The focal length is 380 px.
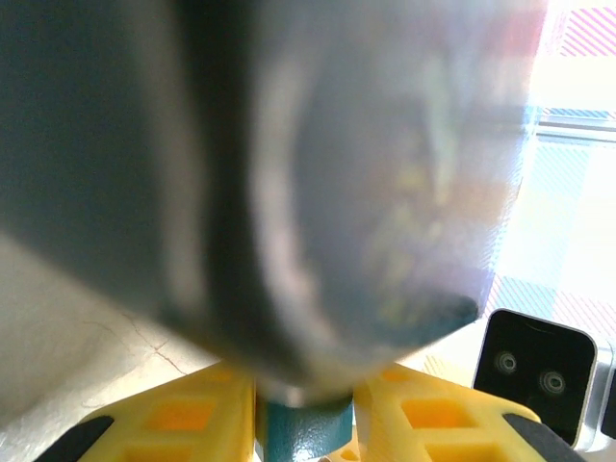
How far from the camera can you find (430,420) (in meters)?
0.071

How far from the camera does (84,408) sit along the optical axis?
0.291ft

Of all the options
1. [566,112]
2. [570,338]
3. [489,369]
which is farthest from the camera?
[566,112]

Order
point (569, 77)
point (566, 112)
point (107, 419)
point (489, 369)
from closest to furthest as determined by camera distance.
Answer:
1. point (107, 419)
2. point (489, 369)
3. point (569, 77)
4. point (566, 112)

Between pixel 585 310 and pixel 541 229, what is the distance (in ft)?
0.494

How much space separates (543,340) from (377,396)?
0.335 feet

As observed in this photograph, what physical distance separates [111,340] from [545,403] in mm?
145

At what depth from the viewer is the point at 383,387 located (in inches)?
2.85

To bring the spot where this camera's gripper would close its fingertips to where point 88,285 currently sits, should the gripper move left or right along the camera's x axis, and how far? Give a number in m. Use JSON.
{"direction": "left", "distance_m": 0.048}

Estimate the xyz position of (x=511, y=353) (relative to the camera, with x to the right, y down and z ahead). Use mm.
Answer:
(82, 48, 147)

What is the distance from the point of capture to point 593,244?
634mm

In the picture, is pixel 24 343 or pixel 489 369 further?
pixel 489 369

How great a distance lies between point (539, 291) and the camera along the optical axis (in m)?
0.642

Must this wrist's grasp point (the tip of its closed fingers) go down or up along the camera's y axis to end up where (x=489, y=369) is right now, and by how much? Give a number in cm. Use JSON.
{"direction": "down", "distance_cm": 2.1}

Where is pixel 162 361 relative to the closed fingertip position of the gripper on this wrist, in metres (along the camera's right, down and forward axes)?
(-0.041, 0.002, 0.015)

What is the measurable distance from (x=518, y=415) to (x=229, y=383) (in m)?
0.052

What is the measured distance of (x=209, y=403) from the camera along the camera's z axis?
0.069m

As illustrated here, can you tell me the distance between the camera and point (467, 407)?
0.065 m

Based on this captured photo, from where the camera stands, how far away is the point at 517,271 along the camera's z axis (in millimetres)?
665

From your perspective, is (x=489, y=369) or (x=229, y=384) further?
(x=489, y=369)

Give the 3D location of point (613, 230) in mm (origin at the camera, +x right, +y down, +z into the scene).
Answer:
(524, -3, 629)

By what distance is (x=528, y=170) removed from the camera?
0.717 metres

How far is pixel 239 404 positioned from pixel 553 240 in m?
0.747

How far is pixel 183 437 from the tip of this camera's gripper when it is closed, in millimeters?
40

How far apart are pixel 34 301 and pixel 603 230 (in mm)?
797

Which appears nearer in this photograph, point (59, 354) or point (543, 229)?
point (59, 354)

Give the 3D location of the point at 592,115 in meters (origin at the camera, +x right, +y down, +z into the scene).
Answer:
(0.512, -0.205, 0.660)
